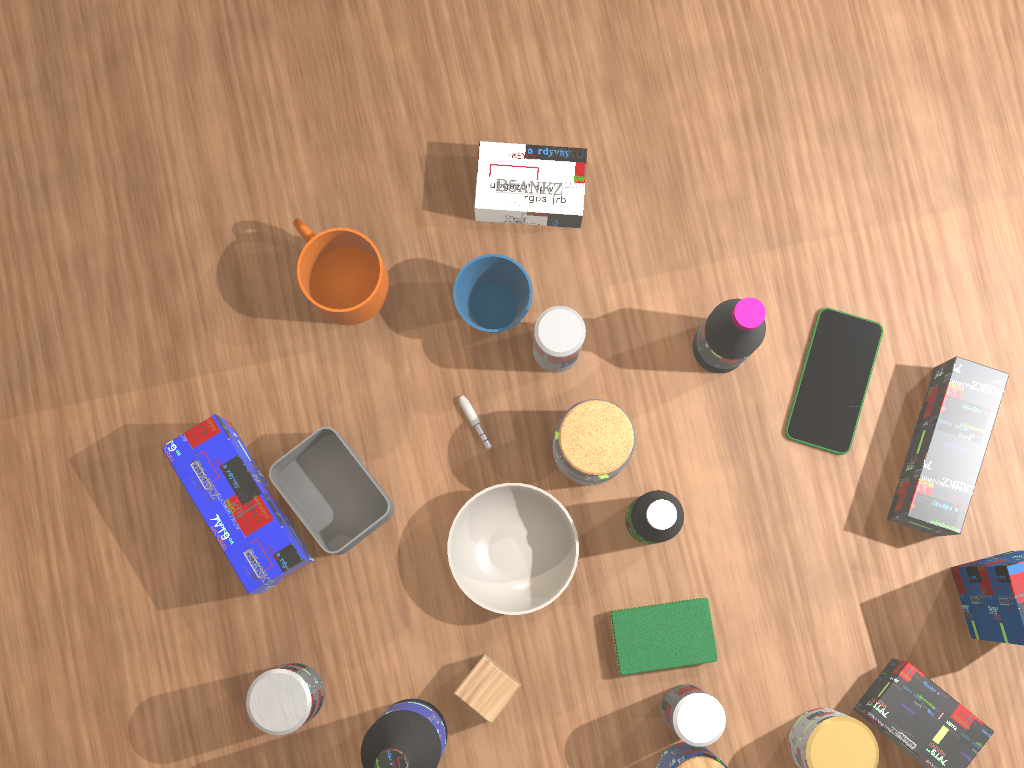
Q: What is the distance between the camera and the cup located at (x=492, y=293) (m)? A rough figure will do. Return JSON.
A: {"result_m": 1.8}
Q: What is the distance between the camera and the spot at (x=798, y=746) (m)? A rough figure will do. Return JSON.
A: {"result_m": 1.7}
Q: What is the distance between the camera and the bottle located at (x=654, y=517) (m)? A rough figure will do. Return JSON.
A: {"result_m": 1.6}
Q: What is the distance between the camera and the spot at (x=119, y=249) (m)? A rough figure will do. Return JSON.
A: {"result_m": 1.8}
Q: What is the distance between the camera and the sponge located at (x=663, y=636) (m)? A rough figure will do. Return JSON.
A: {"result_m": 1.7}
